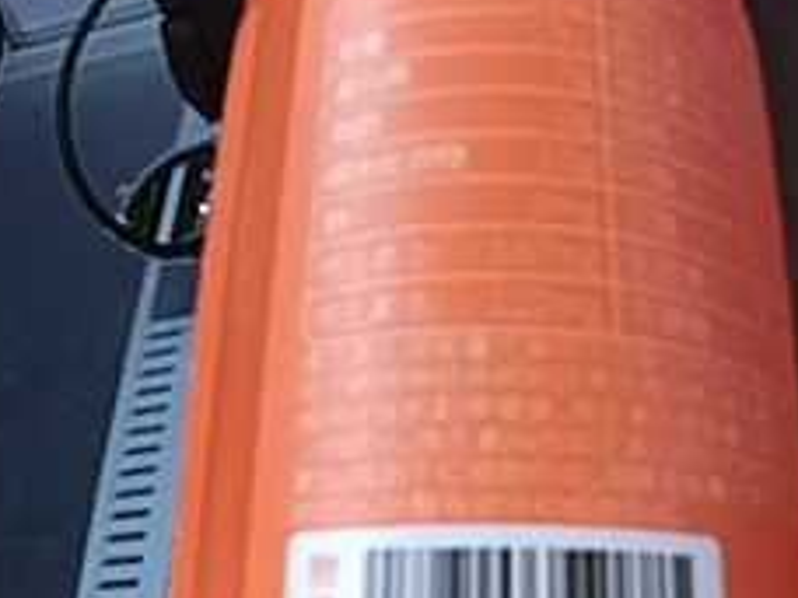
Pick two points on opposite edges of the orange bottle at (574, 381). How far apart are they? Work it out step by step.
Actual size ≈ 4.4 cm
Edge pixels: (197, 381), (796, 381)
Size in the image = 796 - 197 = 599 px
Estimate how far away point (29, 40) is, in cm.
77.8
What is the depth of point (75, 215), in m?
0.621
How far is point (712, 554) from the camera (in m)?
0.071
